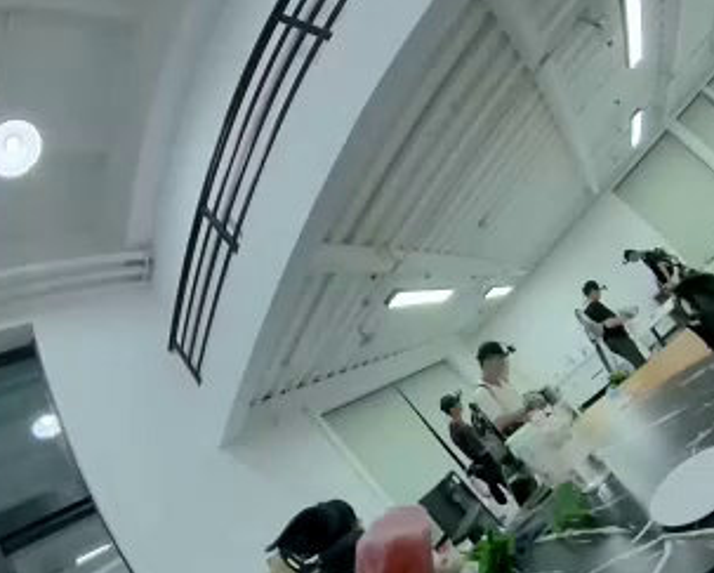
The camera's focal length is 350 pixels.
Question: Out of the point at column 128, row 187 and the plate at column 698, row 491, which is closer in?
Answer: The plate at column 698, row 491.

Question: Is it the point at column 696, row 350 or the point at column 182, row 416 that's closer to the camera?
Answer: The point at column 696, row 350.

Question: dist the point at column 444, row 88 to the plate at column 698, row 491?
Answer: 256 centimetres.

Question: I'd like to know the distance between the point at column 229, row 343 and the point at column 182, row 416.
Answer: 114 centimetres.

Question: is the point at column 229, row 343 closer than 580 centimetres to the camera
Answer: Yes.

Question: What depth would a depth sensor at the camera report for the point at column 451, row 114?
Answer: 254 centimetres.

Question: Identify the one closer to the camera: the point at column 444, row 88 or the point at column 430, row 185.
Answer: The point at column 444, row 88.

